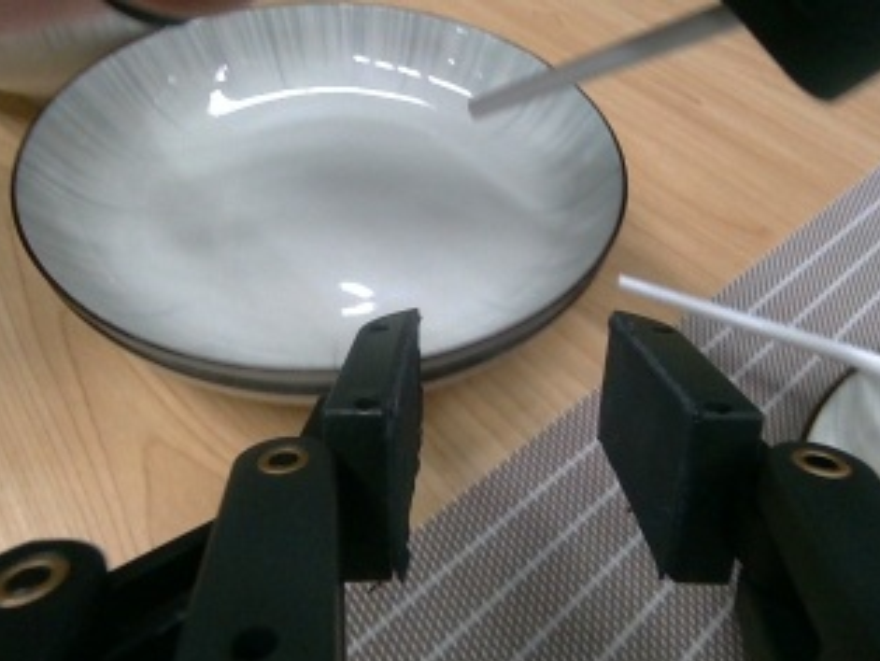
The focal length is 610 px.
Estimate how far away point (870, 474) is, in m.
0.065
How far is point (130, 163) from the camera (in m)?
0.202
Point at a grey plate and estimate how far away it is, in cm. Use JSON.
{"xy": [281, 211], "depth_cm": 20.9}
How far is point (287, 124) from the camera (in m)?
0.233
